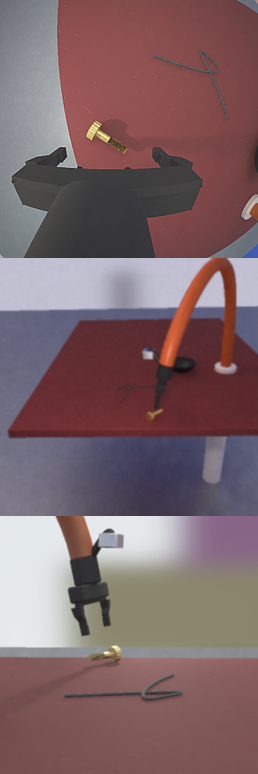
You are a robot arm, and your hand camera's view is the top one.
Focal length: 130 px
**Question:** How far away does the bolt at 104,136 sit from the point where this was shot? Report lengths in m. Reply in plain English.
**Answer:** The z-distance from the camera to the bolt at 104,136 is 0.177m.

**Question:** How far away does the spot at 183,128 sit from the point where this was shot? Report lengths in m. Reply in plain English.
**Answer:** The z-distance from the camera to the spot at 183,128 is 0.202m.

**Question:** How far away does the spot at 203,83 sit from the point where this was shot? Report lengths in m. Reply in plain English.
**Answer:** The z-distance from the camera to the spot at 203,83 is 0.201m.

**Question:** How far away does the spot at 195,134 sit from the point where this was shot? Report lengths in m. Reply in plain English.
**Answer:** The z-distance from the camera to the spot at 195,134 is 0.204m.

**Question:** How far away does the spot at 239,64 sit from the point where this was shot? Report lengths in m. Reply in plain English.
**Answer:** The z-distance from the camera to the spot at 239,64 is 0.204m.

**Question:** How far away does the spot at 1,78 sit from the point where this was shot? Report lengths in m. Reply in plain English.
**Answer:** The z-distance from the camera to the spot at 1,78 is 0.733m.

